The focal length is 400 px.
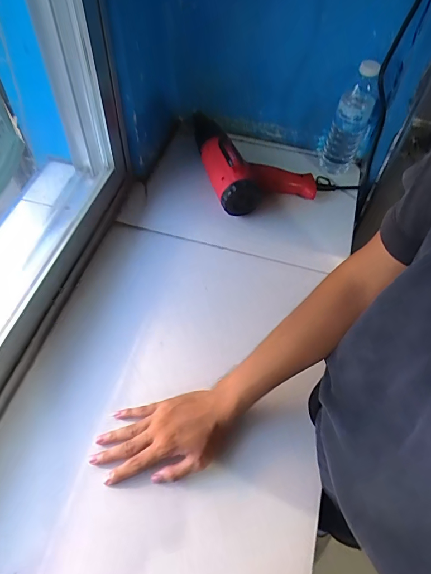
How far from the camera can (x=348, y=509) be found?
14.04 inches

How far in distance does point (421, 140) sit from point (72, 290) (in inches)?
24.45

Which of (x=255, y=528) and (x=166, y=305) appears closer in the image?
(x=255, y=528)

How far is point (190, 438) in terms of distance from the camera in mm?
484

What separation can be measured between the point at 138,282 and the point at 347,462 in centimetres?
43.0

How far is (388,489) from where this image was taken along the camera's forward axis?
305mm

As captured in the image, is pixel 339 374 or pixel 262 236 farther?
pixel 262 236

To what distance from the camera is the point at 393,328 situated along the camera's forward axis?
33.2 cm

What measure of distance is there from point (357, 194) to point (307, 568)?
603 millimetres

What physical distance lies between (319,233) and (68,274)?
0.424m

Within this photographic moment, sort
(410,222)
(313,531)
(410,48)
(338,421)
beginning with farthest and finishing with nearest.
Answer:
(410,48)
(313,531)
(338,421)
(410,222)

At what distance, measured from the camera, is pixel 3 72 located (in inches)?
27.84

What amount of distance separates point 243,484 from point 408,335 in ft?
0.991

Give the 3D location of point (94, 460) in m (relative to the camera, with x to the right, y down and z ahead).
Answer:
(-0.149, 0.212, 0.494)

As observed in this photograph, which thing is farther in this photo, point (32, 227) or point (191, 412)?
point (32, 227)

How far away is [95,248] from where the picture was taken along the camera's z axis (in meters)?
0.669

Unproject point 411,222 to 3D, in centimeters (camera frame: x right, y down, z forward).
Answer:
(16.6, -5.5, 34.2)

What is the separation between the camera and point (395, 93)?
0.675m

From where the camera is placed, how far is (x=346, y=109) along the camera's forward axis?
26.78 inches

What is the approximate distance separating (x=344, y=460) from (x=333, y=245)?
0.391 metres

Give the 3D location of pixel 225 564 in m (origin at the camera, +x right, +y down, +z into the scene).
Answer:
(0.011, 0.315, 0.457)

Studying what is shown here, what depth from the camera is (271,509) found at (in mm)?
486

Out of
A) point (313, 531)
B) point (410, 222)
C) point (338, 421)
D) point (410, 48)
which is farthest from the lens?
point (410, 48)
